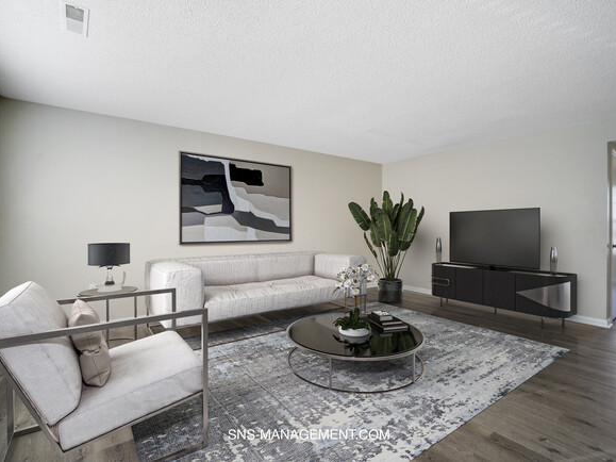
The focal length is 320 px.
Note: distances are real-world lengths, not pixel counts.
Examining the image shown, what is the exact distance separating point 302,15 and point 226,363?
2578mm

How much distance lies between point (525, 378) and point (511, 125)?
2.98 m

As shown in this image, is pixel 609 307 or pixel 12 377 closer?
pixel 12 377

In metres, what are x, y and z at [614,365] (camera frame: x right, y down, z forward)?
(2.51, 1.10, 2.63)

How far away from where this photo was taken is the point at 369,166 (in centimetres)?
615

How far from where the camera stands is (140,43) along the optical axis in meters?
2.24

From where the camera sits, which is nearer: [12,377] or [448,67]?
[12,377]

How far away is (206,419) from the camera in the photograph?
5.31 feet

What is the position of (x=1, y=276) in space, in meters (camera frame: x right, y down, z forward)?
(-2.98, 0.44, 3.13)

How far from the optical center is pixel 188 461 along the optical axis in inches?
60.4

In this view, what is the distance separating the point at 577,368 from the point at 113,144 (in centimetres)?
498

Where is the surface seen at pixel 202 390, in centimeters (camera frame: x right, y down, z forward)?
(-55, 82, 167)

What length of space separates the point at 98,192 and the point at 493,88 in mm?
4170

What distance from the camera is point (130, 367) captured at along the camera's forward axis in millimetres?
1640

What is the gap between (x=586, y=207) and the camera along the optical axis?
3.85 m

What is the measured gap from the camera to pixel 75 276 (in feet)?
11.3

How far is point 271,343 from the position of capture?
311 cm

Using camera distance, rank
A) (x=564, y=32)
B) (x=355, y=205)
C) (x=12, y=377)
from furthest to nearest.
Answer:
(x=355, y=205) → (x=564, y=32) → (x=12, y=377)

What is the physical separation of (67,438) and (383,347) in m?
1.79

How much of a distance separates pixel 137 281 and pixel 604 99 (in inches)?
209

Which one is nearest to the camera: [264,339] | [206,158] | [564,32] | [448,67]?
[564,32]

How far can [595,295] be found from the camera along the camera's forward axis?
3.80 meters

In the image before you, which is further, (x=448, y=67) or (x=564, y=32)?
(x=448, y=67)
